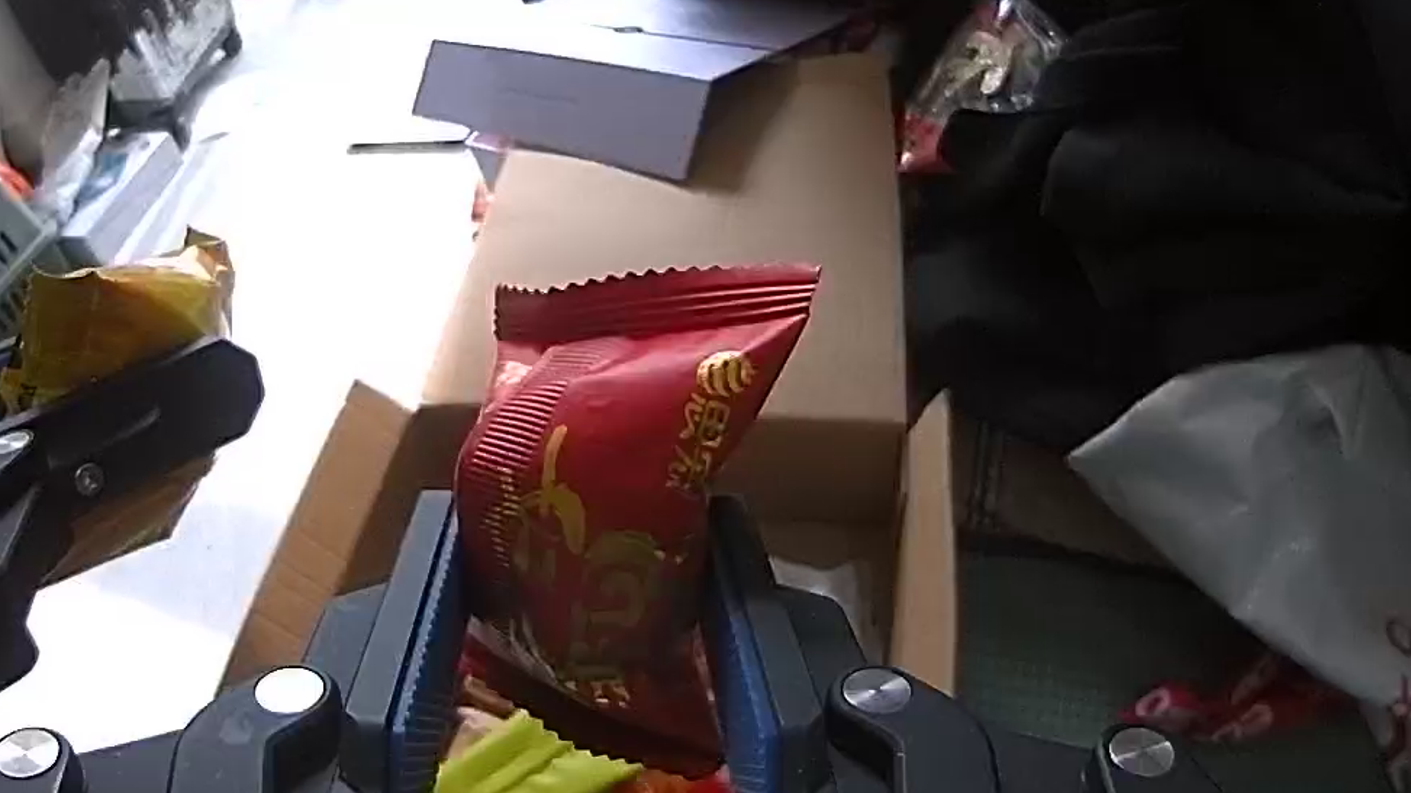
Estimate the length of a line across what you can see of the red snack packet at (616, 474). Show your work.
Actual span ≈ 5.6 cm
Endpoints: (571, 700), (658, 273)
Apparent span = √((658 − 571)² + (700 − 273)²) = 436 px
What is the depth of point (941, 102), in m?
0.417
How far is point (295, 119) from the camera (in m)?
1.646
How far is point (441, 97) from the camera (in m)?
0.580
